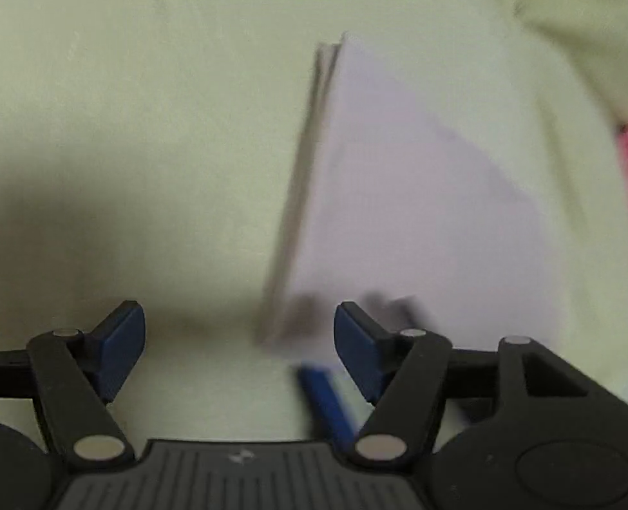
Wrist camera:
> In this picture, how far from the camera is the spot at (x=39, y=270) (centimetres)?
15.8 cm
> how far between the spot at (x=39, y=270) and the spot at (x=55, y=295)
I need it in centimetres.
1.1 cm
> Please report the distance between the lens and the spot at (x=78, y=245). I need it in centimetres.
17.0 cm
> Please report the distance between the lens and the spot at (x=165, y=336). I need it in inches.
7.3 in
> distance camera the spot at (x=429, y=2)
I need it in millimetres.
425 mm
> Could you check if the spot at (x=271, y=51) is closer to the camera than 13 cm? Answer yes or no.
no
